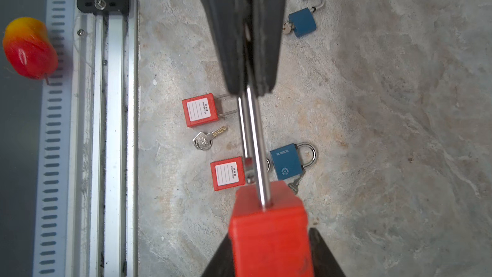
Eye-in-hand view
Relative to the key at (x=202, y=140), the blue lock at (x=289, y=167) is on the right in the image.
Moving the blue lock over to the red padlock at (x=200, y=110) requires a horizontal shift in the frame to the left.
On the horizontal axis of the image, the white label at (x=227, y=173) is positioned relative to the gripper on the left.
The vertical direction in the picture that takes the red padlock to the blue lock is down.
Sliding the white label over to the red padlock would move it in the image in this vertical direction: up.
